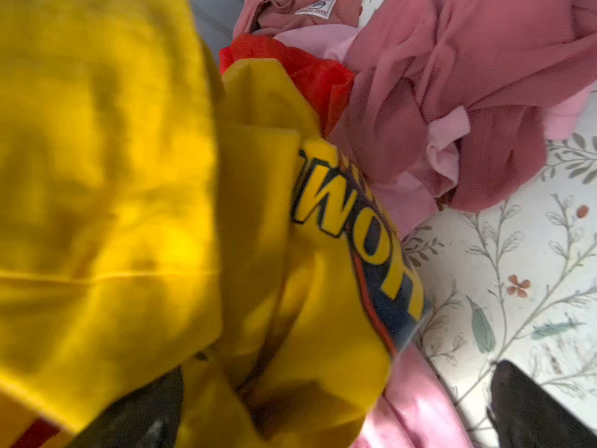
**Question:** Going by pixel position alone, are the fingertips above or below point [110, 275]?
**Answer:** In the photo, the fingertips are below point [110, 275].

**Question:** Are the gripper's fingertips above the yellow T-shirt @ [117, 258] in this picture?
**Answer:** No.

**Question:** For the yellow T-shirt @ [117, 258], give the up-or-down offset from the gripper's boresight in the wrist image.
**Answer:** Jog 4 cm up.

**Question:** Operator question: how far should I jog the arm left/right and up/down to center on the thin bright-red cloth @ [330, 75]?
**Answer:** I'd say 0 cm left and 6 cm up.

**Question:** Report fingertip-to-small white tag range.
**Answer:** It measures 36 cm.

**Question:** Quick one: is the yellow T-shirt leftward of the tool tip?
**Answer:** yes

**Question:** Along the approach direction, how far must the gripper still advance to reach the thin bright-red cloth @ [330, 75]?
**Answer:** Roughly 16 cm.

